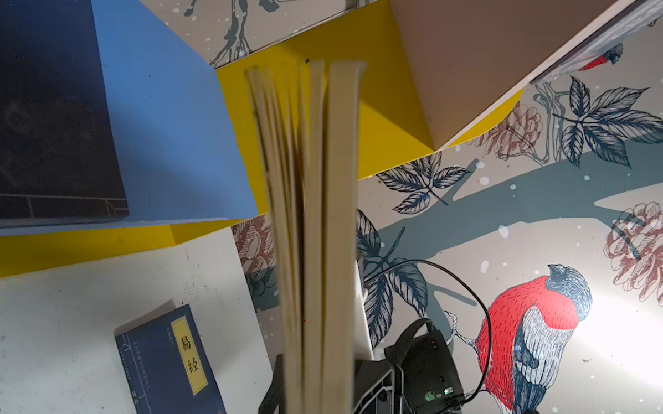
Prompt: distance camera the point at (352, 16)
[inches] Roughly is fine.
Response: 20

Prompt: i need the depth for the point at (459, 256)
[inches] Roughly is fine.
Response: 31

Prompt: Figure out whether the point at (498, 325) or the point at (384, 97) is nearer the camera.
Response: point at (384, 97)

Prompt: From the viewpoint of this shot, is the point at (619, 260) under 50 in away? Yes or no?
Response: yes

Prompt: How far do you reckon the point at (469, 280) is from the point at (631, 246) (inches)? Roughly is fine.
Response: 12

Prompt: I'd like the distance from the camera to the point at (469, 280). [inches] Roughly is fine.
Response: 31

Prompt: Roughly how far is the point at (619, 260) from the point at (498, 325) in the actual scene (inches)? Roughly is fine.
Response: 10

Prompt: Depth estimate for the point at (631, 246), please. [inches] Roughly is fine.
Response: 29

